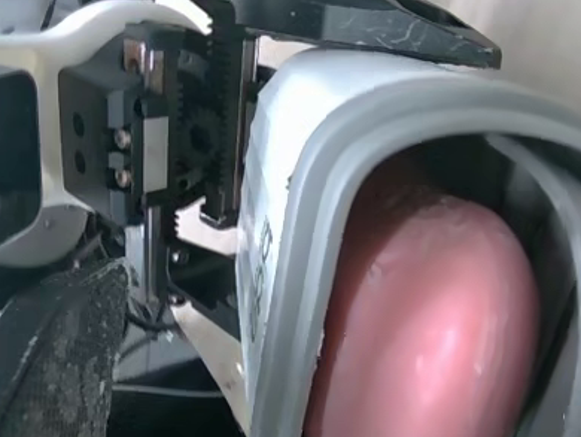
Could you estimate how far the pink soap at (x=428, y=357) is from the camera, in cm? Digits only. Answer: 6.0
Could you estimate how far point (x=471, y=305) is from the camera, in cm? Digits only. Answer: 5.9
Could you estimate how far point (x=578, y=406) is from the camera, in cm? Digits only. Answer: 6.1
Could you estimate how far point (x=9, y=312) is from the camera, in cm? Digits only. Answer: 7.1
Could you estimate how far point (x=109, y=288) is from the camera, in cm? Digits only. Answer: 8.6
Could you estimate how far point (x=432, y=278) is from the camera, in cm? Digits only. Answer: 6.1
